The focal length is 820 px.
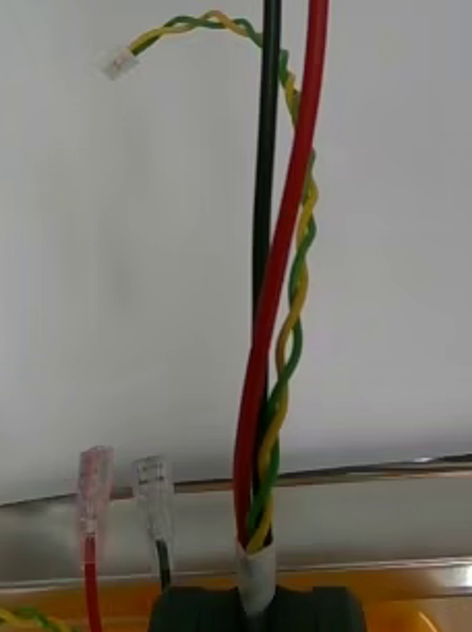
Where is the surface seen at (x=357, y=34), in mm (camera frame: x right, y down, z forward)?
(26, -61, 171)

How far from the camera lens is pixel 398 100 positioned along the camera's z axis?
17.7 centimetres

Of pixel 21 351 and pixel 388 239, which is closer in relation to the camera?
pixel 388 239

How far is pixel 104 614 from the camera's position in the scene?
0.214 metres

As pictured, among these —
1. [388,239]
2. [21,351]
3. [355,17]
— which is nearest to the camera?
[355,17]

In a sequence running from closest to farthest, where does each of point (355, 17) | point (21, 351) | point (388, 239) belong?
point (355, 17)
point (388, 239)
point (21, 351)

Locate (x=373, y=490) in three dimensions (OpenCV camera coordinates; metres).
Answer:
(0.035, 0.043, 0.213)

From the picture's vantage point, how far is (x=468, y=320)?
198mm

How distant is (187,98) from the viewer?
0.181 metres

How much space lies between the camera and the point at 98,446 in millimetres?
222

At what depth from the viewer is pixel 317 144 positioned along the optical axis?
0.599 ft

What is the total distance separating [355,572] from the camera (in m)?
0.200

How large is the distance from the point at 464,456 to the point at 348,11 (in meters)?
0.116

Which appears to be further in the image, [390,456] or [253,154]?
[390,456]

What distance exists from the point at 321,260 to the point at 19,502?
0.105 meters

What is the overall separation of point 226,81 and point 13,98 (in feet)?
0.162

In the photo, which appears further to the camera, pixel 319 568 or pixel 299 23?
pixel 319 568

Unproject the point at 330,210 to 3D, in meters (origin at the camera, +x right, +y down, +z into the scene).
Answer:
(0.022, -0.025, 0.189)

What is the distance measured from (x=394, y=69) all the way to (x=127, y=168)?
6.5 cm

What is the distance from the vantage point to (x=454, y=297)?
19.6 centimetres

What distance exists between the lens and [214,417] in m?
0.216

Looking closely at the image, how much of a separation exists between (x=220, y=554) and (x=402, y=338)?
69 mm

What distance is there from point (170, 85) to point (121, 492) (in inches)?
4.30
